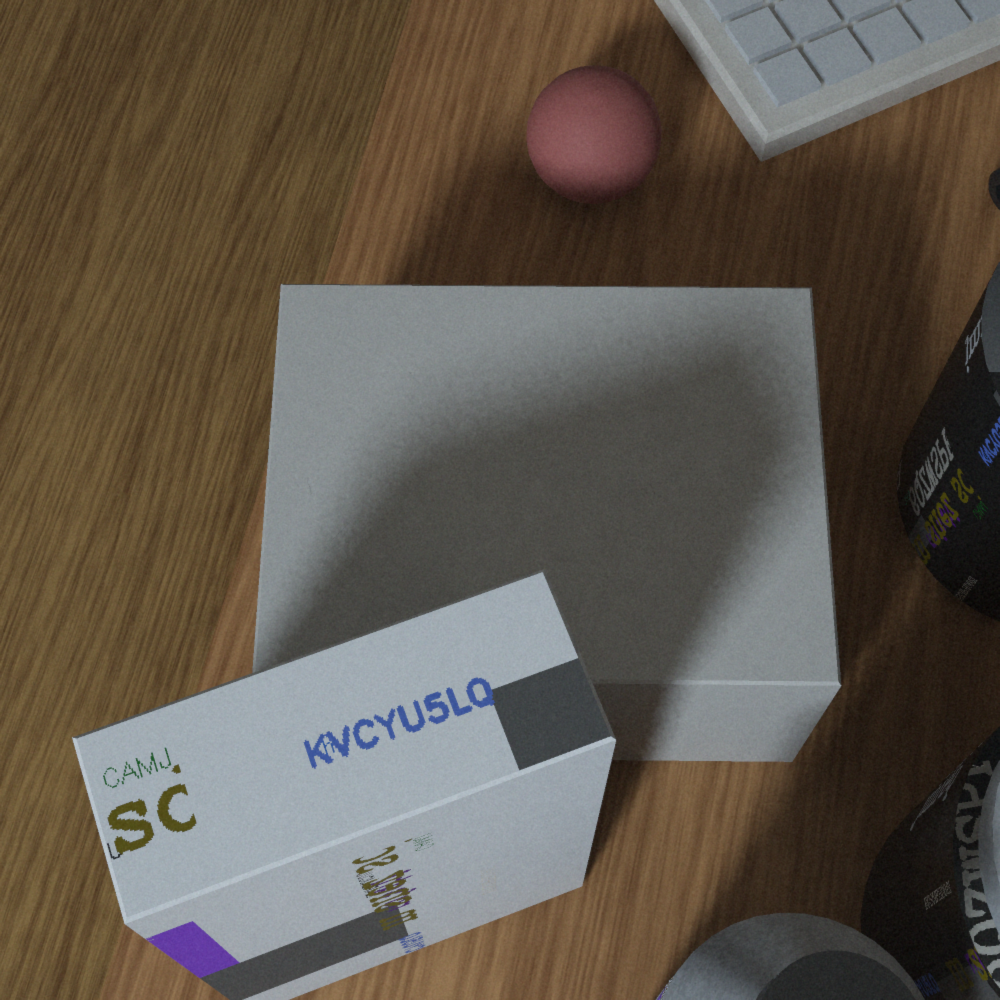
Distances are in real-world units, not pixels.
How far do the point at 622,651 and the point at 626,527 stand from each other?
32 mm

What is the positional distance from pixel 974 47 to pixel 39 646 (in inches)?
30.91

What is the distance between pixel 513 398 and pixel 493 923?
0.143 meters

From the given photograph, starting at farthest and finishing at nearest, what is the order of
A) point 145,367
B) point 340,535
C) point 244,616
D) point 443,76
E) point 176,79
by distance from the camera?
point 176,79 > point 145,367 > point 443,76 > point 244,616 > point 340,535

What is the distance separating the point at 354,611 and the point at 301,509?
0.100 feet

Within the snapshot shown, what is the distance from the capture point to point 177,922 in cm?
30.6

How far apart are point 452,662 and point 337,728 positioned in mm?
25

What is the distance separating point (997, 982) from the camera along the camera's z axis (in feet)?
1.101

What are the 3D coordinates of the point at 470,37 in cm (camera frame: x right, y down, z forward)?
(-1.0, -15.8, 56.1)

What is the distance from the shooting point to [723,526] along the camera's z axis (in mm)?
408

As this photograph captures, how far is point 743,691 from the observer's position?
0.397 m

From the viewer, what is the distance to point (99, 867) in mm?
1058

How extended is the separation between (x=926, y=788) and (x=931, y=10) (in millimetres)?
259

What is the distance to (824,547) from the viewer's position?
0.405 metres

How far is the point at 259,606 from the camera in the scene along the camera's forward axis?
0.400m

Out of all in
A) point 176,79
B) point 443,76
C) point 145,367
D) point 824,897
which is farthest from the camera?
point 176,79

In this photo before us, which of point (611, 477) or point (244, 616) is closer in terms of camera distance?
point (611, 477)

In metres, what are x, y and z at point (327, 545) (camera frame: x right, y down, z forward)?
(-0.043, 0.011, 0.406)

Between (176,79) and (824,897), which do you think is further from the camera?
(176,79)

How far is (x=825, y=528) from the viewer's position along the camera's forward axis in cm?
40.7

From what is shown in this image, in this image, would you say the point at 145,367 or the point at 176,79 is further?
the point at 176,79

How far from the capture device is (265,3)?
1.333 metres

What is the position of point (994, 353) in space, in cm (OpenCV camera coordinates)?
(12.0, -3.5, 39.6)
